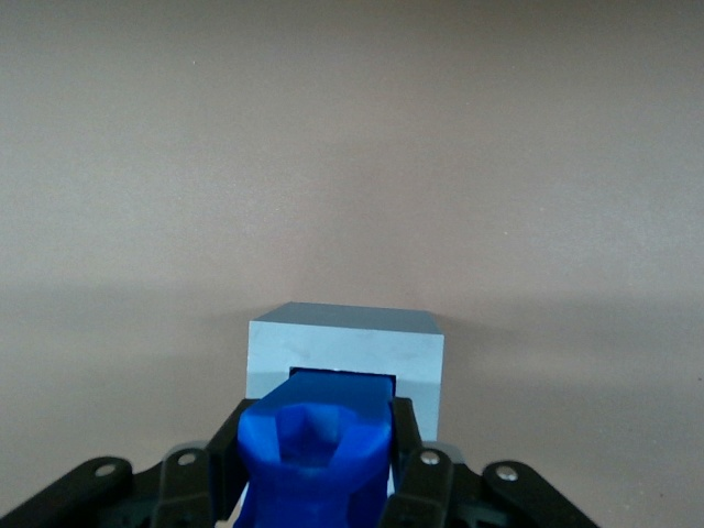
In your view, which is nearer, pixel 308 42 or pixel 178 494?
pixel 178 494

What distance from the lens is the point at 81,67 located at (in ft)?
0.904

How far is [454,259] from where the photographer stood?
0.875 feet

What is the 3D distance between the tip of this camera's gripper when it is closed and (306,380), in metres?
0.018

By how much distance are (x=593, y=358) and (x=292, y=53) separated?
271mm

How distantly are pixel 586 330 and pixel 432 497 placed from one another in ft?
0.713

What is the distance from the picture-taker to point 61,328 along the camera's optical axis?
28.0 centimetres

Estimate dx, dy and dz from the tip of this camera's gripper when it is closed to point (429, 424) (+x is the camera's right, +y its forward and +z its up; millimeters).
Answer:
(43, 39, -20)

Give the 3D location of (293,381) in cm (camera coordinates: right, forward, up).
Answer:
(-2.5, 16.5, -4.5)

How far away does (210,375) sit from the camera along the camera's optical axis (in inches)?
10.88

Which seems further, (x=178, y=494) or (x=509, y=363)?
(x=509, y=363)

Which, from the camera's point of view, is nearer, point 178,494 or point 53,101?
point 178,494

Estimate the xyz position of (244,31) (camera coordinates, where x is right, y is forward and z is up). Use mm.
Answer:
(-72, 270, 150)

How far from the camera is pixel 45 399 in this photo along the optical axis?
0.925 ft

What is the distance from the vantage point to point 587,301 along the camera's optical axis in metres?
0.263

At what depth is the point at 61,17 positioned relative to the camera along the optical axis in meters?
0.275

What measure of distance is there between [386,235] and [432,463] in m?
0.177

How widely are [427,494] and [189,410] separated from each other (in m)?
0.230

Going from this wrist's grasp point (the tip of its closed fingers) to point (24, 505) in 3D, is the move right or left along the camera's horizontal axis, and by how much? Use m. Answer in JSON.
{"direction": "left", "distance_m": 0.059}

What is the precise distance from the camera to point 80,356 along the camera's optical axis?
0.919 ft

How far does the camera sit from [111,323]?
279mm

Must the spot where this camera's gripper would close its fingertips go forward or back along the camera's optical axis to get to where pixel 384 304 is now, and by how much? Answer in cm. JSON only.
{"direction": "forward", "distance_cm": 11.5}

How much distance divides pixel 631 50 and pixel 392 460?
0.281m

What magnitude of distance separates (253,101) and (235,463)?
8.79 inches

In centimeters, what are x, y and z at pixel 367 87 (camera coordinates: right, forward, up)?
(0.7, 26.7, 11.2)
